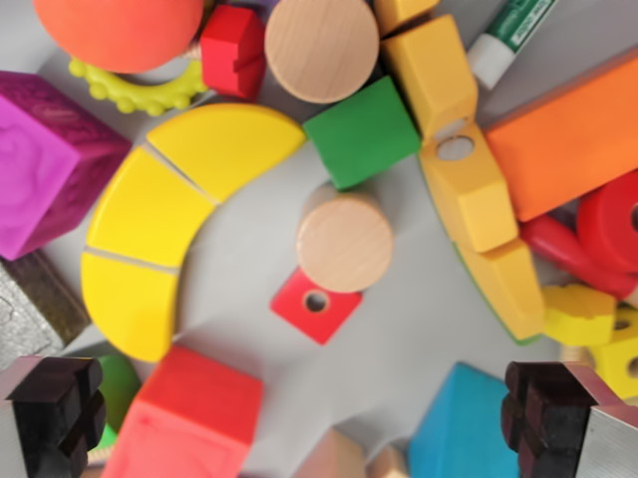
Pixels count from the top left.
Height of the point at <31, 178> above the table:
2 inches
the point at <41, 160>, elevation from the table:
2 inches
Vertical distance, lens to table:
10 inches
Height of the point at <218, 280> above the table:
0 inches
